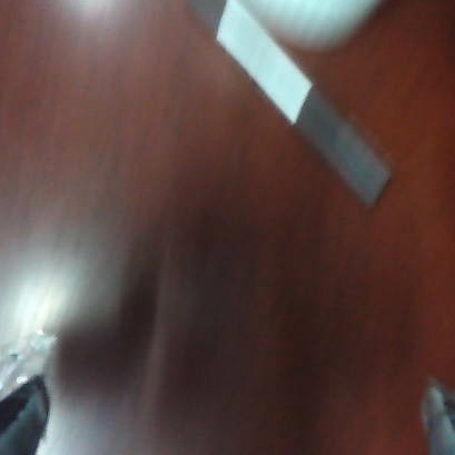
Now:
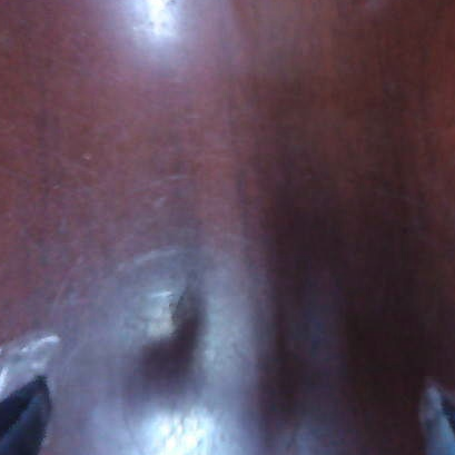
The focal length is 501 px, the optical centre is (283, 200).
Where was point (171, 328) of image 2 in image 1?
[80, 307]
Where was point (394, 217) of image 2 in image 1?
[313, 243]
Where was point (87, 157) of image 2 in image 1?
[29, 120]
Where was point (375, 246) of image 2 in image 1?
[291, 266]
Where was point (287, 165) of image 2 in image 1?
[228, 174]
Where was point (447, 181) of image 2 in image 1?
[365, 221]
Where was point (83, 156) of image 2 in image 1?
[26, 118]
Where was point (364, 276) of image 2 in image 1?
[275, 291]
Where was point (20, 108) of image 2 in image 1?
out of view
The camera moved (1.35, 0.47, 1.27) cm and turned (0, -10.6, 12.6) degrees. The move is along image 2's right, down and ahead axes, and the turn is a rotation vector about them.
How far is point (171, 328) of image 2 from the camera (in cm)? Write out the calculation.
In image 1: (80, 307)
Lens distortion: small
Without the rotation = (80, 307) rotated by (0, 10.6, -12.6) degrees = (207, 331)
Shift in x = 207 − 171 = 36 px
Pixels from centre = 207 − 283 = -76 px
Depth = (focal length × move right − pixels from centre × move ahead) / shift = (501 × 1.35 − (-76) × 1.27) / 36 = (676.35 − (-96.52)) / 36 = 772.87 / 36 = 21.5 cm
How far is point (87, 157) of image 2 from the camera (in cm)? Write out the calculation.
In image 1: (29, 120)
Lens distortion: small
Without the rotation = (29, 120) rotated by (0, 10.6, -12.6) degrees = (126, 169)
Shift in x = 126 − 87 = 39 px
Pixels from centre = 126 − 283 = -157 px
Depth = (focal length × move right − pixels from centre × move ahead) / shift = (501 × 1.35 − (-157) × 1.27) / 39 = (676.35 − (-199.39)) / 39 = 875.74 / 39 = 22.5 cm
